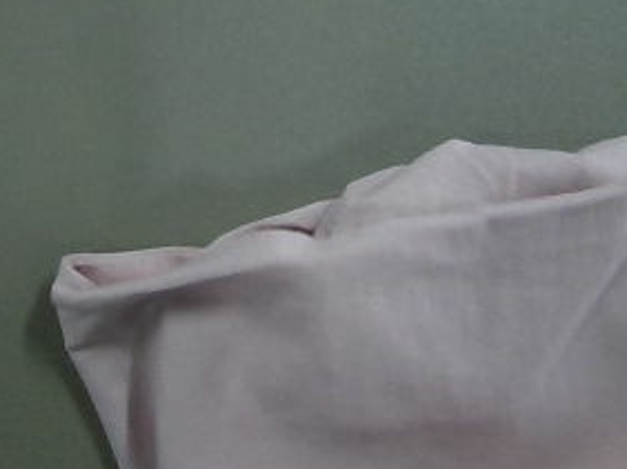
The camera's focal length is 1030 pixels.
camera-to-surface at (x=459, y=305) distance: 220 mm
true distance the surface at (x=594, y=10) to the surface at (x=588, y=367): 80 mm
distance from camera to the surface at (x=423, y=312): 218 mm
the surface at (x=132, y=256)–the surface at (x=423, y=312) distance: 61 mm
the surface at (x=339, y=156) camera depth: 224 mm
the surface at (x=339, y=156) / the surface at (x=459, y=305) distance: 40 mm
the surface at (x=63, y=45) depth (from camera): 213 mm
sensor-to-surface at (x=588, y=367) distance: 230 mm
